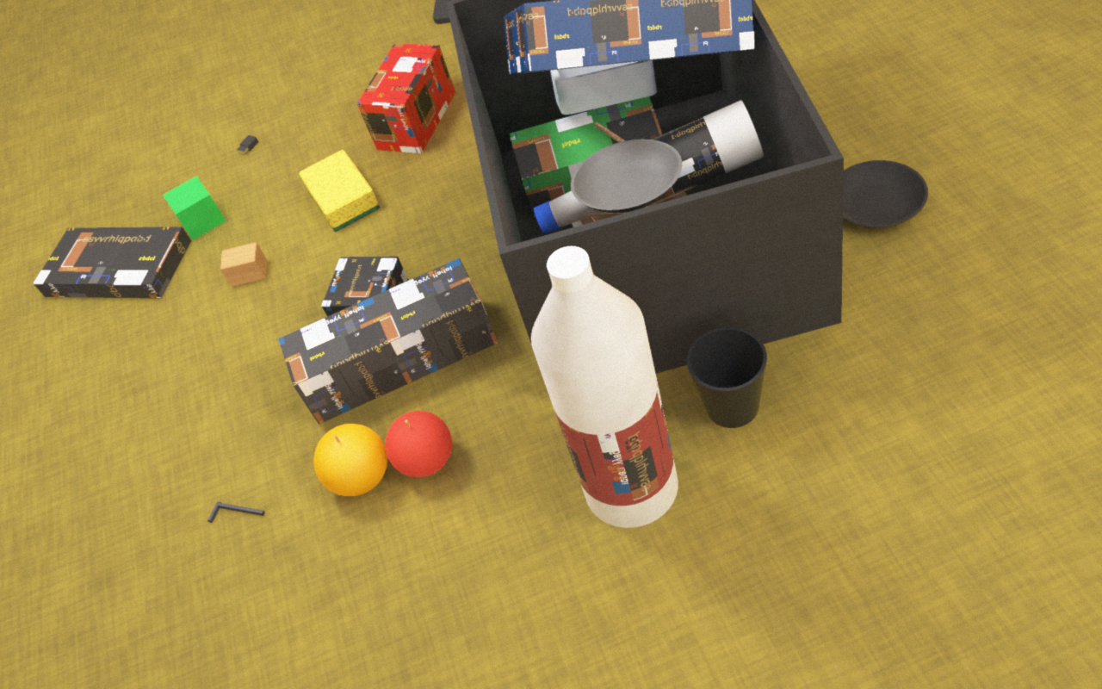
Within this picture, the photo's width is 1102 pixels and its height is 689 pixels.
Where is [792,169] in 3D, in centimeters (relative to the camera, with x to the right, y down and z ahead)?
(20.3, -14.7, 88.8)

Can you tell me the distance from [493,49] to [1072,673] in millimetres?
846

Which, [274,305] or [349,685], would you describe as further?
[274,305]

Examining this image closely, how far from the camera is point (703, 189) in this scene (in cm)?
120.4

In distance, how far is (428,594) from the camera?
95.9 centimetres

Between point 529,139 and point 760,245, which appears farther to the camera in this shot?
point 529,139

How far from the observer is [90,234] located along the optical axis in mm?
1343

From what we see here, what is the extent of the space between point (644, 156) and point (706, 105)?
0.299 meters

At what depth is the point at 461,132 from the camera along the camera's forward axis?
1.361 metres

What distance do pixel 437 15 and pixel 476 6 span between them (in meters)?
0.383

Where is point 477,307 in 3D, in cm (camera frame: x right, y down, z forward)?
(-7.5, -3.7, 107.8)

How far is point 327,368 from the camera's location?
3.476 feet

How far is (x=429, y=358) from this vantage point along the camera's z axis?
3.619 ft

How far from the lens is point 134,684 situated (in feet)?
3.163

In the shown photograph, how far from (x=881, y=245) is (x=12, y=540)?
37.63 inches

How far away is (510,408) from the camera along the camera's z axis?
3.512ft
